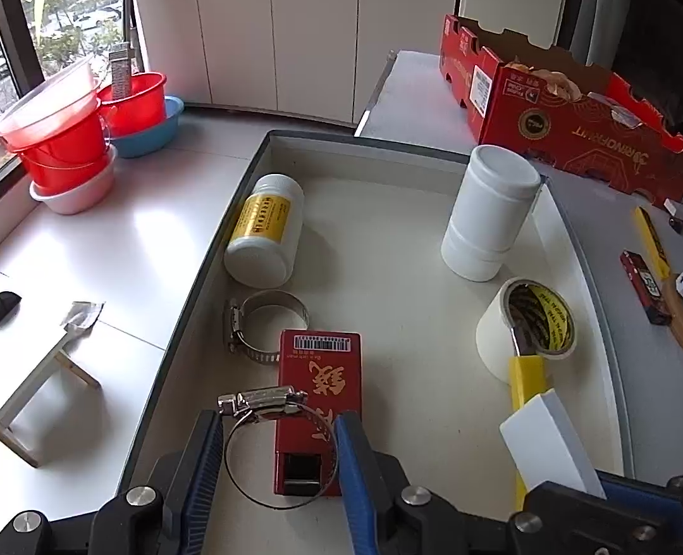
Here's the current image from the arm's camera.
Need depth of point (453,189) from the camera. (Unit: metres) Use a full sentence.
The camera is separated from point (453,189) by 0.27 m.
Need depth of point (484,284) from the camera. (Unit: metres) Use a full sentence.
The camera is separated from point (484,284) by 0.22 m.
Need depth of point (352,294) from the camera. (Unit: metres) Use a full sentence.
The camera is separated from point (352,294) by 0.20 m.
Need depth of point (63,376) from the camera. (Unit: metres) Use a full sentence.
The camera is separated from point (63,376) by 0.68 m.
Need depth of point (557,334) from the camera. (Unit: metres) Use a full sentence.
The camera is separated from point (557,334) by 0.18 m.
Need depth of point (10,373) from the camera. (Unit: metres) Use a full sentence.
The camera is separated from point (10,373) by 0.48 m.
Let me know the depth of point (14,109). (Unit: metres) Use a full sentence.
The range from the camera to point (14,109) is 0.76 m.
